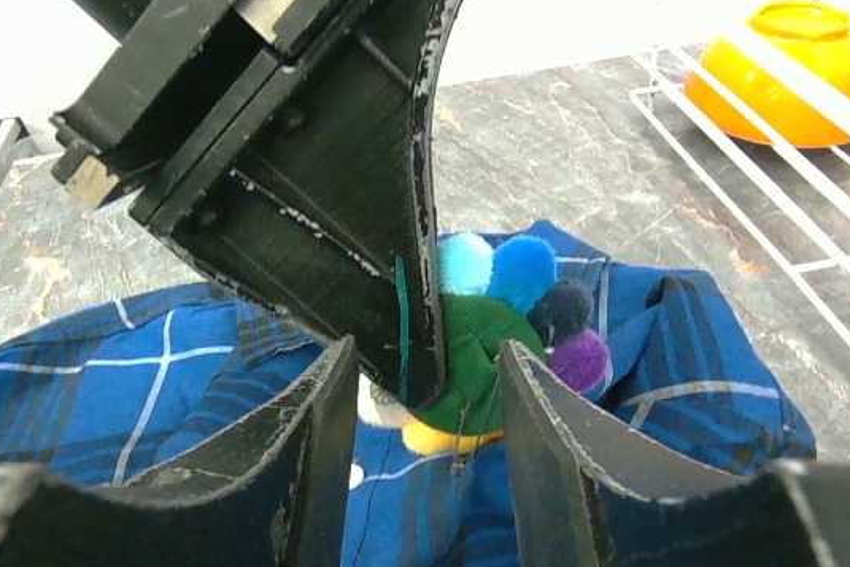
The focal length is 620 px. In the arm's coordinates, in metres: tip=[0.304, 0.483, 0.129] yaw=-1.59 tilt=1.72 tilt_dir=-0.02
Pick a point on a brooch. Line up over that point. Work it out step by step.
Brooch: at (512, 310)
Where the gripper would land: (432, 453)
Error right in the picture ≈ 0.022 m
Error up in the picture ≈ 0.016 m
Picture right, in the arm's axes = (cos(yaw), sin(yaw)) = (cos(-1.59), sin(-1.59)) = (-0.019, -1.000)
Picture up, in the arm's axes = (-sin(yaw), cos(yaw)) = (1.000, -0.019)
Move = error right × picture right + error up × picture up = 0.022 × (-0.019, -1.000) + 0.016 × (1.000, -0.019) = (0.016, -0.022) m
Target = tip + move = (0.304, 0.483) + (0.016, -0.022) = (0.320, 0.461) m
Distance to move = √(0.016² + (-0.022)²) = 0.027 m
Already lined up (within 0.02 m)? 0.027 ≥ 0.02, so no
